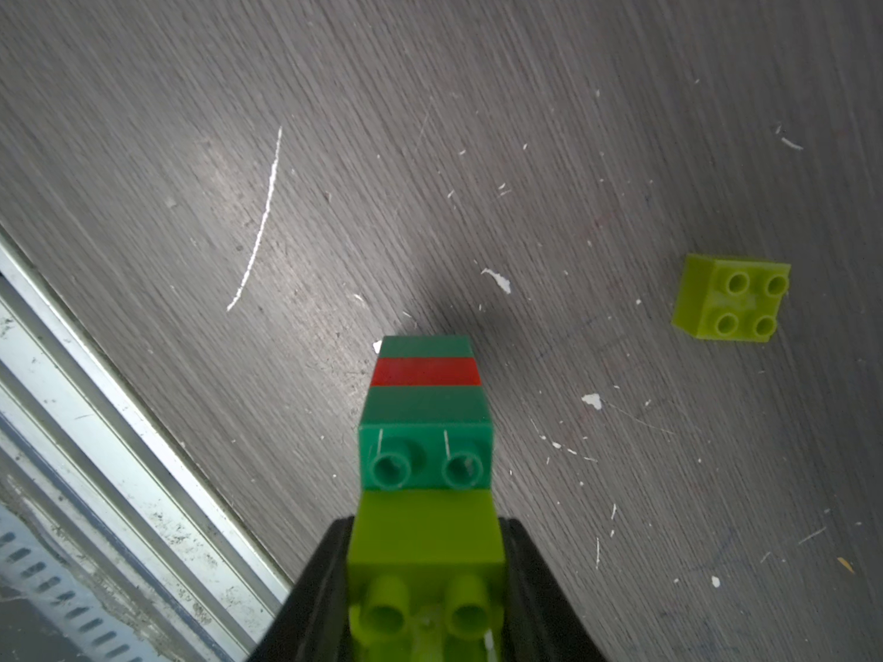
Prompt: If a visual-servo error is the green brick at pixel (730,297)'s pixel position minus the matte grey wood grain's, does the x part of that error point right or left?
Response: Right.

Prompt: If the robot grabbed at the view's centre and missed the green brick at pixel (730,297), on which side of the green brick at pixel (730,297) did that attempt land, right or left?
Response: Left.

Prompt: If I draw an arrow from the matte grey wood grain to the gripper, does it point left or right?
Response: Right.

